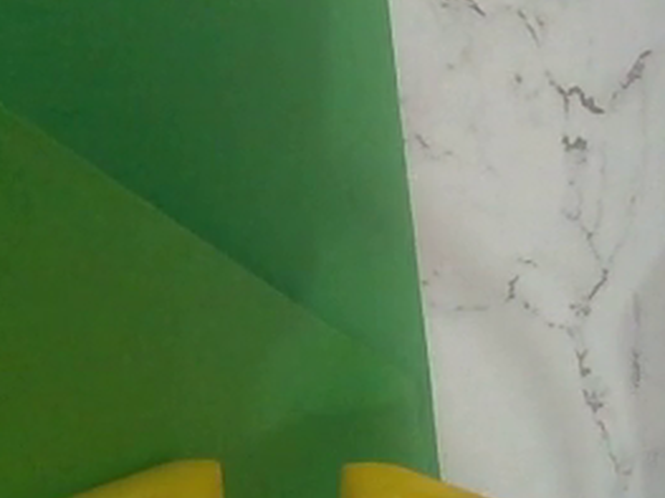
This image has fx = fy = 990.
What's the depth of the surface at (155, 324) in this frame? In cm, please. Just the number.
9.0
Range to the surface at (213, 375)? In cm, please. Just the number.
9.5
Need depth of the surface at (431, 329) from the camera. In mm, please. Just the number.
125
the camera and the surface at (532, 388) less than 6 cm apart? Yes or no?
no
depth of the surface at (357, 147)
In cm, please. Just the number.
11.0
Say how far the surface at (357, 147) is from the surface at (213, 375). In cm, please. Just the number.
3.1
